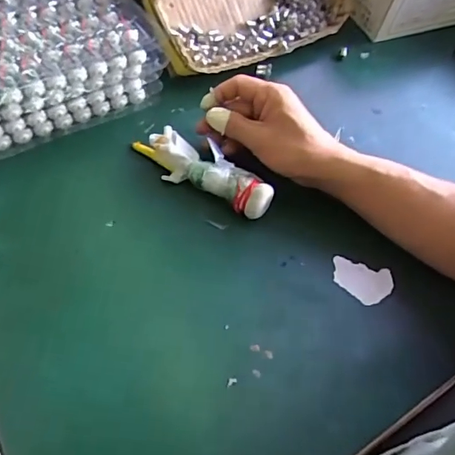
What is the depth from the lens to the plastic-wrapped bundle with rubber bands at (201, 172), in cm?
45.8
